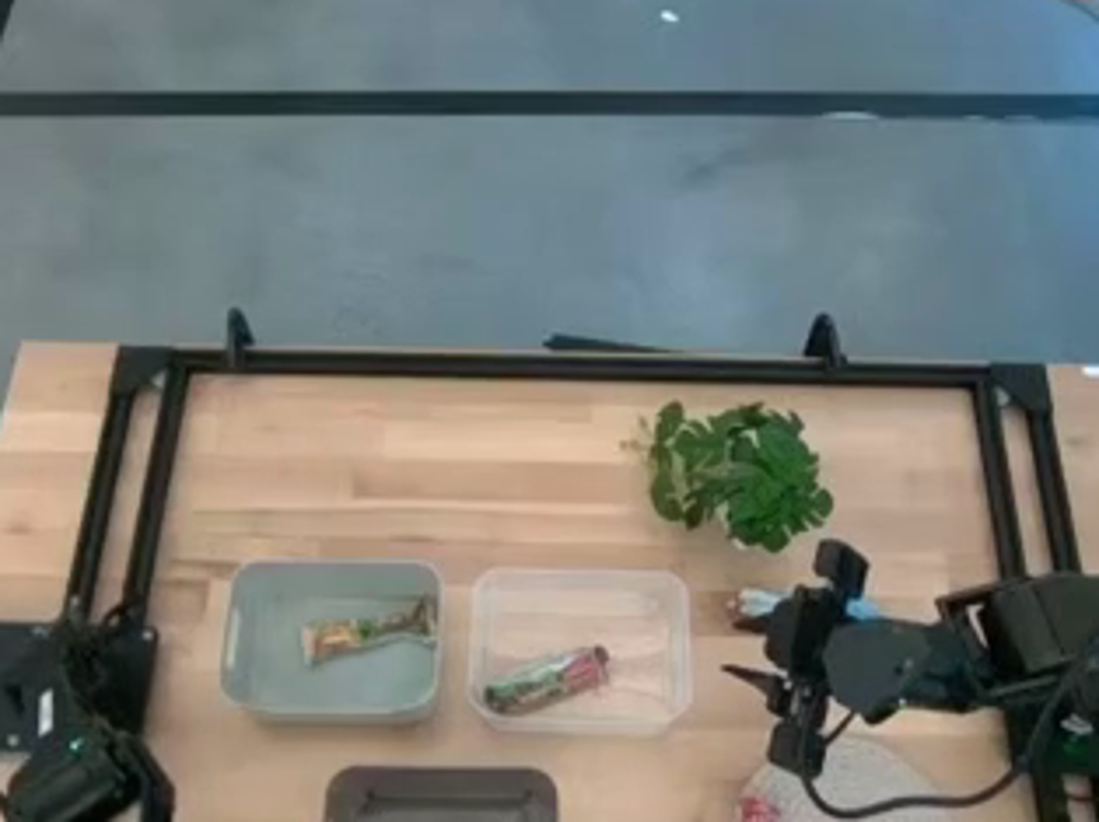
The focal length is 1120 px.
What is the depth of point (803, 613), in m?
0.798
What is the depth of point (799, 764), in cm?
82.6
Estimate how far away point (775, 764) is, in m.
0.830
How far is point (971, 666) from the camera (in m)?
0.743
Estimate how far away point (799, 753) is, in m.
0.826
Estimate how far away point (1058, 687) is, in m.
0.736
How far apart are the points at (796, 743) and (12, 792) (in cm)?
53.3
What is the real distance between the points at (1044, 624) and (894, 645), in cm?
10.5
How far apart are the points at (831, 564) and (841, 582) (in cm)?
1.6
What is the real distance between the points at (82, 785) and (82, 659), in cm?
24.7
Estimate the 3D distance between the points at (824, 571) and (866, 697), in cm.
15.5
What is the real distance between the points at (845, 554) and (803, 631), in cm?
9.8
